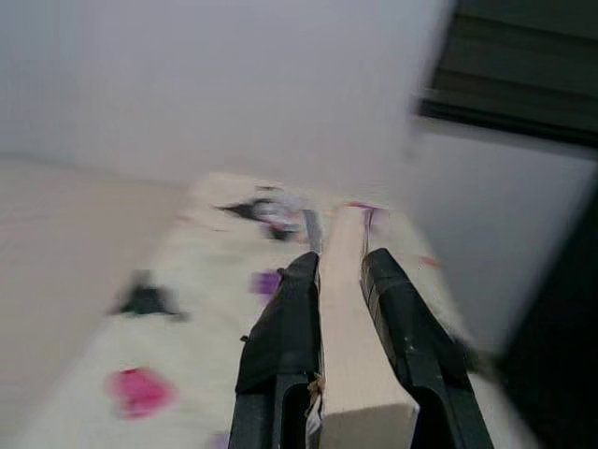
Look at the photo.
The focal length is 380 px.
[request] Between the point at (151, 287) and the point at (73, 432), what's closest to the camera? Answer in JSON.
[reply] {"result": "point at (73, 432)"}
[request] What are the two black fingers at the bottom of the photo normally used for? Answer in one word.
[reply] Gripping
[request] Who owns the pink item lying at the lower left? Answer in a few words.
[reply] Can't tell from the photo.
[request] At what distance from the camera does the point at (208, 416) appear in millimetres? Answer in JSON.
[reply] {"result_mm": 444}
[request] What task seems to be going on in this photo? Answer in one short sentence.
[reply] A gripper is holding a long, pale object above a surface with scattered items.
[request] How far off is the spot at (355, 356) from the point at (458, 108) in millimetres? Answer in JSON.
[reply] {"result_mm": 1014}
[request] When you look at this photo, can you tell me which of the two, the spot at (355, 356) or the point at (417, 267), is positioned farther away from the camera that took it? Answer in JSON.
[reply] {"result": "point at (417, 267)"}
